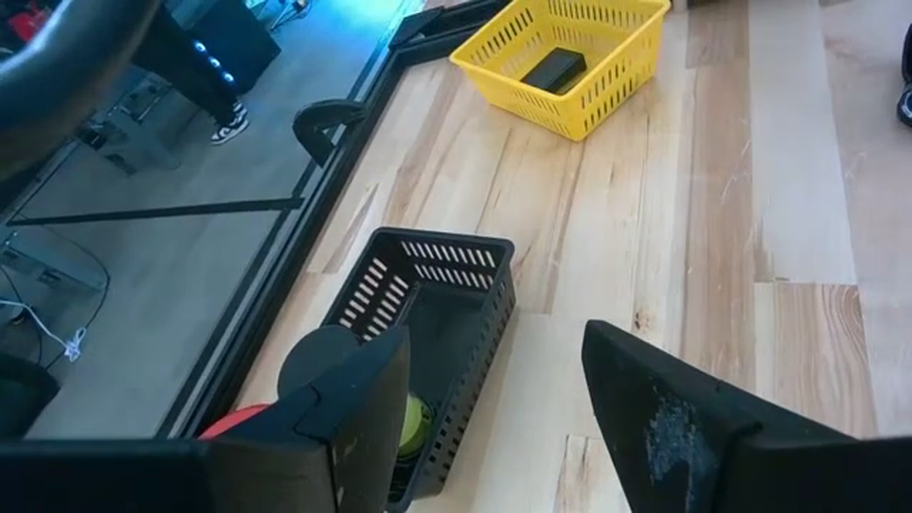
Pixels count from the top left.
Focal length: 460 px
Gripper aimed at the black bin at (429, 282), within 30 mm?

No.

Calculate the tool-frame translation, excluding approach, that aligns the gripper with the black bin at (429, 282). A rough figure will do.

Left 33 mm, then down 77 mm.

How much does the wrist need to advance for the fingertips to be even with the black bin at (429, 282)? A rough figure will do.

221 mm.

